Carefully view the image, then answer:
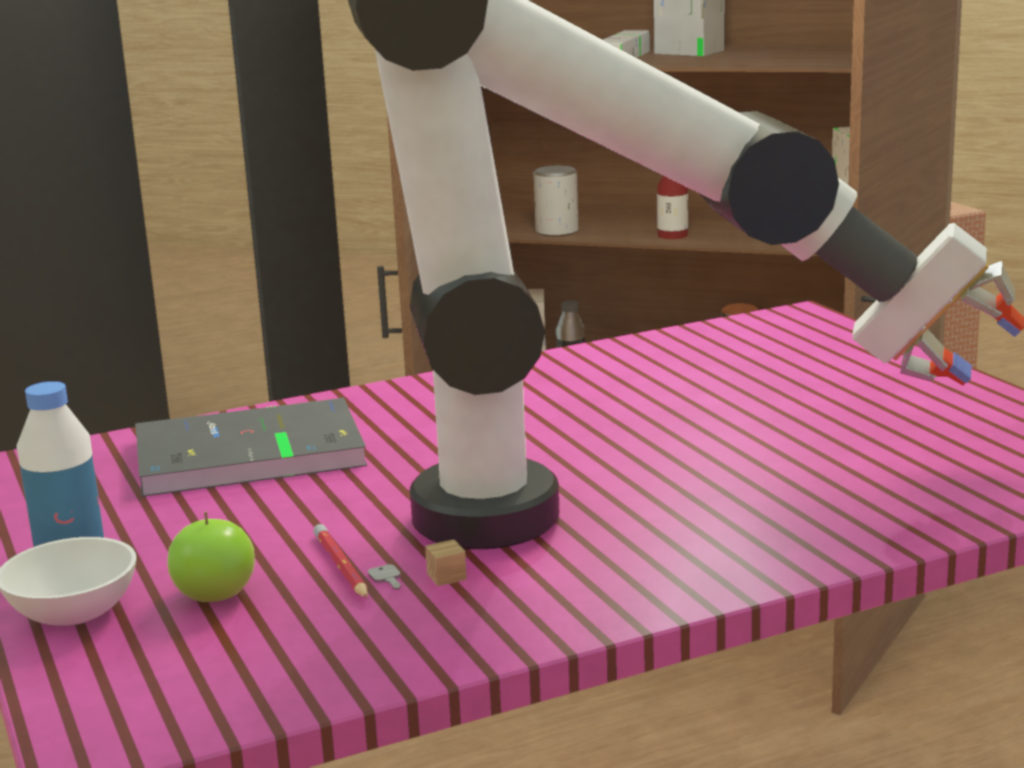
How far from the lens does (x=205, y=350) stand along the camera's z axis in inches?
158.99

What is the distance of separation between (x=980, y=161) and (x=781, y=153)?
3.183m

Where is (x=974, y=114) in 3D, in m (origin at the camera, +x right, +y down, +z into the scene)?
(1.262, -0.735, 4.160)

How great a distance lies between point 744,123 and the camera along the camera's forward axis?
4.068 ft

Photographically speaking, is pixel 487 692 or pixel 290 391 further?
pixel 290 391

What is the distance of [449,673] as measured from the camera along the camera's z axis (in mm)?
1041

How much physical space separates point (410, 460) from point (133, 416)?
1971mm

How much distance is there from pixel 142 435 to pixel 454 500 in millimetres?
372

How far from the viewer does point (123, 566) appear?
116.6cm

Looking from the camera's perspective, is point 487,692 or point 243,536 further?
point 243,536

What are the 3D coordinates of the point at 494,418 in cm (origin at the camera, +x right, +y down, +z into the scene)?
(-1.4, 2.7, 120.9)

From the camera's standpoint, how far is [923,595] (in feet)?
8.415

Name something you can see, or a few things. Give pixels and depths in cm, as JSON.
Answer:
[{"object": "key", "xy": [385, 575], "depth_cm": 117.8}, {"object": "bottle", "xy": [57, 469], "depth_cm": 118.6}]

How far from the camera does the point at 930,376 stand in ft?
4.312

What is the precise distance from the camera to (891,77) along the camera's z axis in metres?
2.034

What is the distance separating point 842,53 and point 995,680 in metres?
1.028

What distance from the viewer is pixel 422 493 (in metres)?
1.244

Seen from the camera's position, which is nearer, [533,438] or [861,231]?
[861,231]
